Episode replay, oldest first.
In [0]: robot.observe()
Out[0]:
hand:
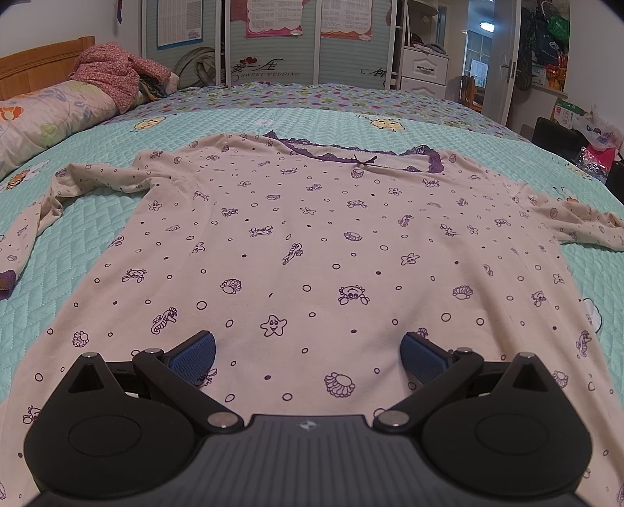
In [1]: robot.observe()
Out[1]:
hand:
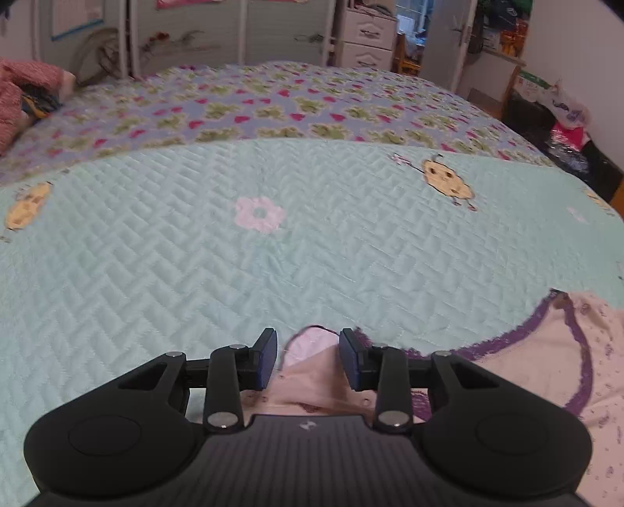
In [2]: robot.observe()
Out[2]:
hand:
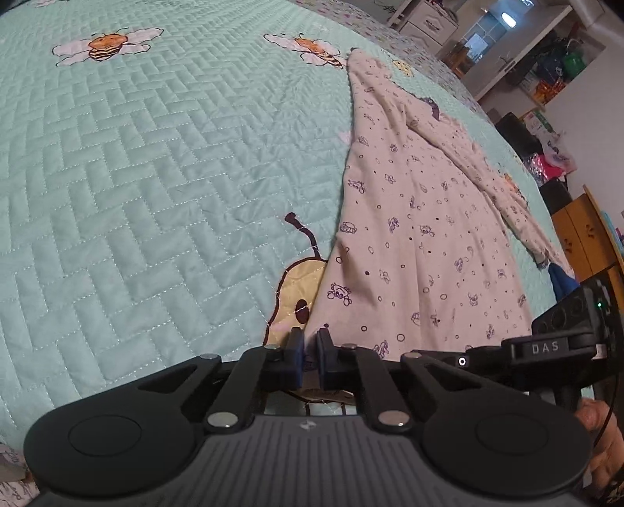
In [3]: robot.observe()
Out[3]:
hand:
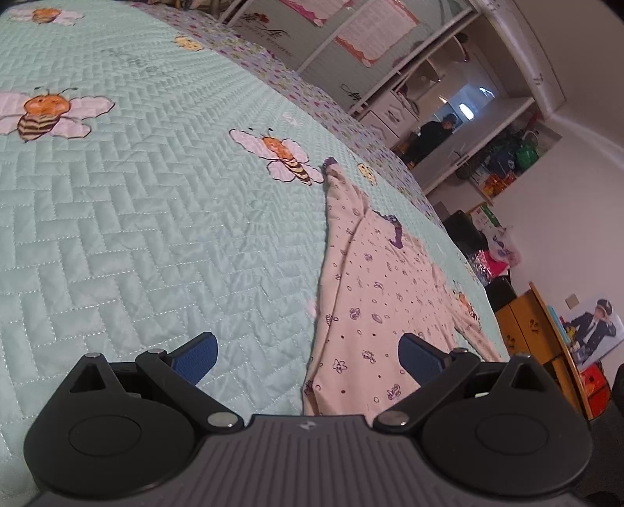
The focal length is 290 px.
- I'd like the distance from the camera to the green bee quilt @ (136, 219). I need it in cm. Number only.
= 17.1
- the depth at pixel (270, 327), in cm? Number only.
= 19.9
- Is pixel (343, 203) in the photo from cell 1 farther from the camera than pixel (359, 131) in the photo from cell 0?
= nope
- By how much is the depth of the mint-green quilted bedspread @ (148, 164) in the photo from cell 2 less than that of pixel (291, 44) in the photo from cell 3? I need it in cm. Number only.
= 153.1
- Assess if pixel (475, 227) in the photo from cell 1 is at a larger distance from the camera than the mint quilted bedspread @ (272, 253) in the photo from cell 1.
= yep
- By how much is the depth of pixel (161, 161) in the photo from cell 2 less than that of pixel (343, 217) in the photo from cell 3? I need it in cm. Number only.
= 22.5
